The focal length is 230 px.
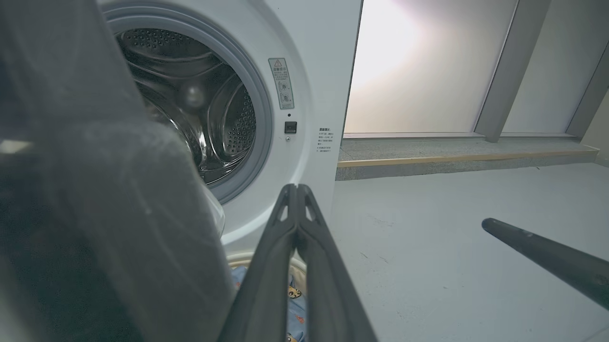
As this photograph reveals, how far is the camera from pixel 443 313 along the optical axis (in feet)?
2.120

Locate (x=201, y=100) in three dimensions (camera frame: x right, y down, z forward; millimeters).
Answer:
(-303, -194, 702)

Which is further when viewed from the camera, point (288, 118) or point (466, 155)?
point (466, 155)

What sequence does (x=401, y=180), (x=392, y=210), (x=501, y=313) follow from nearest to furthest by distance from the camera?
(x=501, y=313)
(x=392, y=210)
(x=401, y=180)

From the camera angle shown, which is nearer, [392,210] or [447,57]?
[392,210]

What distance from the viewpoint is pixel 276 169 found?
462 mm

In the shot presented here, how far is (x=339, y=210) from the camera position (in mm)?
1068

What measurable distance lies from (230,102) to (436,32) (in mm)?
1365

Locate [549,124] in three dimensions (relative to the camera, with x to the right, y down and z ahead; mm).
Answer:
(2162, -359, 1948)

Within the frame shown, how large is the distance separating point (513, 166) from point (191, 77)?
6.983 ft

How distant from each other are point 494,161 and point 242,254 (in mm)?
1823

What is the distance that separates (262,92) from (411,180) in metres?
1.239

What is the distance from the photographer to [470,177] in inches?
57.40

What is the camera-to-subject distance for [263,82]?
0.386 meters

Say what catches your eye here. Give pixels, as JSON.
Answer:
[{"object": "frosted window", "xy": [428, 67]}]

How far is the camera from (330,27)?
358 mm

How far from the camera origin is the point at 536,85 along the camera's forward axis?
5.645 ft

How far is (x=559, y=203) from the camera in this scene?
126.0cm
